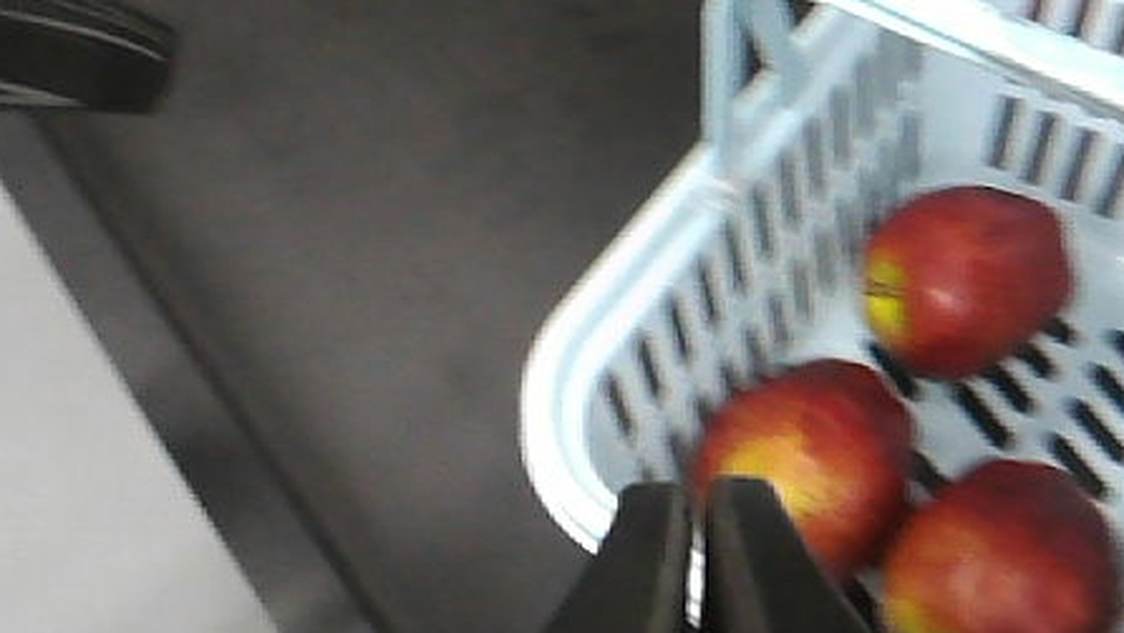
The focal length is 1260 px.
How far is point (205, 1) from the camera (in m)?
0.653
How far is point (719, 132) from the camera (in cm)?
37.1
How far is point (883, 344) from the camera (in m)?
0.480
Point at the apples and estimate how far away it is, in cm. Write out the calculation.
Position in the image: (963, 276)
Opposite edges: (863, 283), (1072, 283)
Apparent size = 1072 - 863 = 209 px
Physical size ~ 7.7 cm
Distance from the camera = focal length * physical size / apparent size = 1260 * 7.7 / 209 = 46.4 cm
